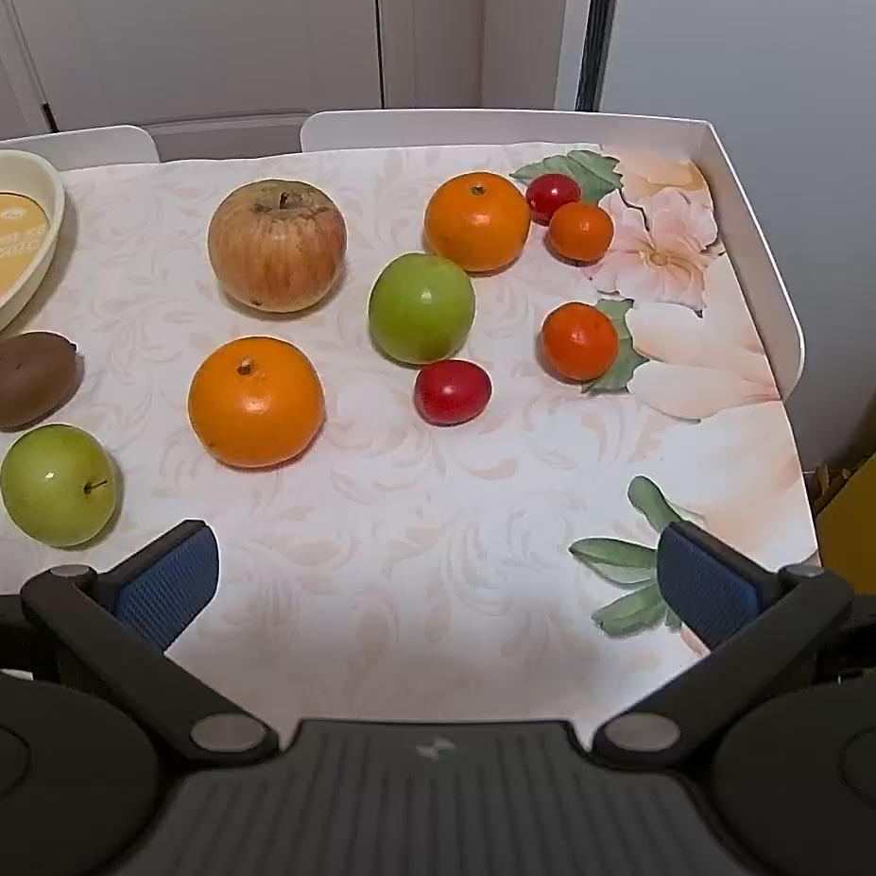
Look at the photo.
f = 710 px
Would the horizontal pixel coordinate of the centre be larger than that of the kiwi near (22,380)? -> yes
If fog creeps into the image from the top edge, which of the kiwi near (22,380) or the large russet apple near (273,234) is swallowed first? -> the large russet apple
If this shot were displayed mirrored, like a selfie preview, is the small red fruit near (452,392) on the right or left of the large russet apple near (273,234)? -> left
If a gripper carried one of them right in front of its camera, which would leave more of the scene visible, the small red fruit near (452,392) or the large russet apple near (273,234)? -> the small red fruit
If a line-scan sensor read this frame column by column starting from the right edge, which would it capture first, the kiwi near (22,380) or the large russet apple near (273,234)? -> the large russet apple
